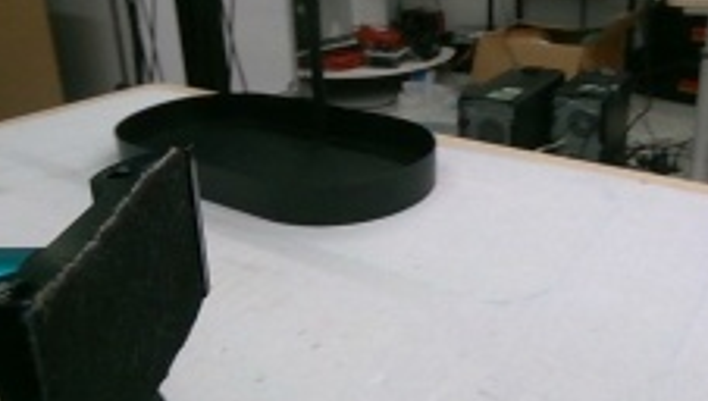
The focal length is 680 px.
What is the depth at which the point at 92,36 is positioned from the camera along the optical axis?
2395 millimetres

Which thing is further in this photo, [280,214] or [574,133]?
[574,133]

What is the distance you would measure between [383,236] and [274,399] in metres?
0.157

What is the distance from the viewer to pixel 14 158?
0.628 m

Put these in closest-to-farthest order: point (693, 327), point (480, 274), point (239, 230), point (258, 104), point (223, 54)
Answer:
point (693, 327), point (480, 274), point (239, 230), point (258, 104), point (223, 54)

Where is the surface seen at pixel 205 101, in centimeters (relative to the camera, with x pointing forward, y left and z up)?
(66.6, 14.2, 9.6)

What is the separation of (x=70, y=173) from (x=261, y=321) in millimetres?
298

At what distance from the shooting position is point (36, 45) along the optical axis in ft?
6.822

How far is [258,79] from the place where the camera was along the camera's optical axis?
8.924ft

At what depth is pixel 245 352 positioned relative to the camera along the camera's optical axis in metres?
0.337

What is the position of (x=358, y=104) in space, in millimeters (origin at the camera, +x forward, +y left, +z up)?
(2999, -26, 425)

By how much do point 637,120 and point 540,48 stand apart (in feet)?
1.564

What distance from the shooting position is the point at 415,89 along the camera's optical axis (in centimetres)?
306.0

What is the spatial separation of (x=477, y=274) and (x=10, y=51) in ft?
6.593

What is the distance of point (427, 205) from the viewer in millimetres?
477

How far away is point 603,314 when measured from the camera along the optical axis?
34.2cm

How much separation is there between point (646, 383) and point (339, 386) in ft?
0.441

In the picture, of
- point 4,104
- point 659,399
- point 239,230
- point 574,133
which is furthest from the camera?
point 4,104

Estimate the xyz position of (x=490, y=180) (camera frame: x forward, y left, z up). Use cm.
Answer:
(51.4, -10.5, 1.6)

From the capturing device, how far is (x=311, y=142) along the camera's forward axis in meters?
0.612

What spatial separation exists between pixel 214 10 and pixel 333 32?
5.863 ft

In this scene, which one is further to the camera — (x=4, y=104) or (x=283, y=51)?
(x=283, y=51)

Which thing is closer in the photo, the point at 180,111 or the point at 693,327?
the point at 693,327
